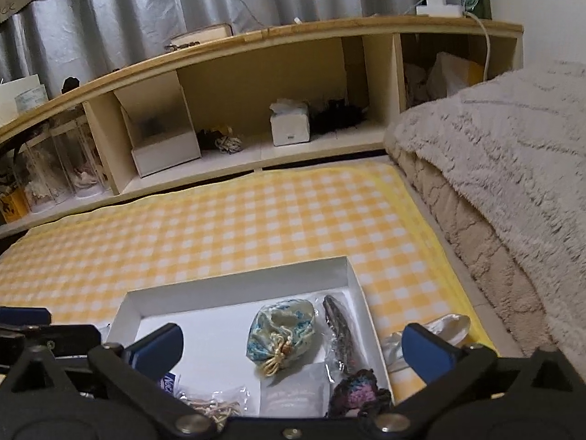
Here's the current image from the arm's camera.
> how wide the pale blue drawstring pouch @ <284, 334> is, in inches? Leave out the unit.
3.7
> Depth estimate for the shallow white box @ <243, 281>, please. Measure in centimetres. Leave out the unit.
44.0
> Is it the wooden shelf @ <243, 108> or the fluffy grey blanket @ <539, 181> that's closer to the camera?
fluffy grey blanket
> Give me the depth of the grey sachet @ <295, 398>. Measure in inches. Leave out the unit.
11.9
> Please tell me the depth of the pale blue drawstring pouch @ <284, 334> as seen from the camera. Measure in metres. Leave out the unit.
0.347
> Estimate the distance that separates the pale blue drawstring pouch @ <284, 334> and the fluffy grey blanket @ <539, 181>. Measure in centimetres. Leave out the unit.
33.6
